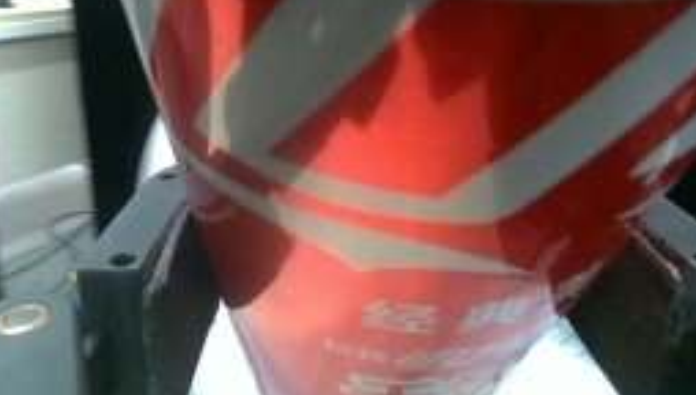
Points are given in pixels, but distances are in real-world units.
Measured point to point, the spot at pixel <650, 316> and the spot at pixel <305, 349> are 4.5 cm apart.
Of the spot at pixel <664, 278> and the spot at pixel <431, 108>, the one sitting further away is the spot at pixel <664, 278>.
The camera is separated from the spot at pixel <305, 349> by 7.8 cm.
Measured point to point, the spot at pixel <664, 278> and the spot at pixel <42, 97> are 180.4 cm apart.
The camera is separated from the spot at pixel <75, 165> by 179.7 cm.
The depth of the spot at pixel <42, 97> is 161.6 cm.
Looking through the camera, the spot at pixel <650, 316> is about 7.9 cm away.
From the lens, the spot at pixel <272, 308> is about 7.5 cm away.
